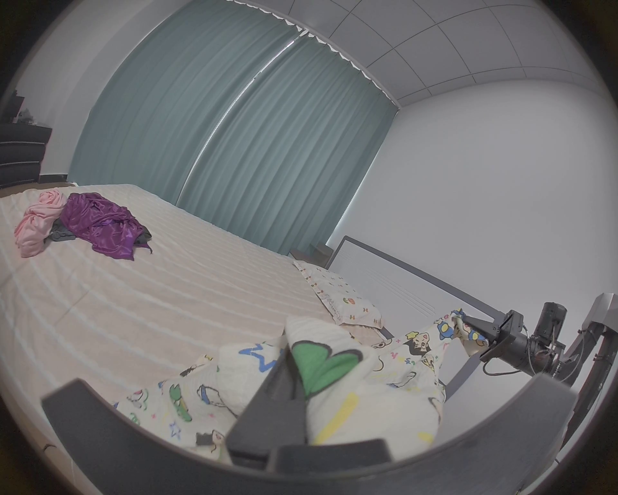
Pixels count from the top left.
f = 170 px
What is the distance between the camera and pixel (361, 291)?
Its depth is about 122.6 centimetres.

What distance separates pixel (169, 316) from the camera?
Pixel (169, 316) sits about 31.1 centimetres away.

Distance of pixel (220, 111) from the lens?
Maybe 118.0 centimetres.

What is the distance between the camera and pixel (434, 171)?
105.8 centimetres from the camera.

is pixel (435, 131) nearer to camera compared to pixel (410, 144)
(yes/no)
Yes.

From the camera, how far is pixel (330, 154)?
167.9 centimetres, roughly.

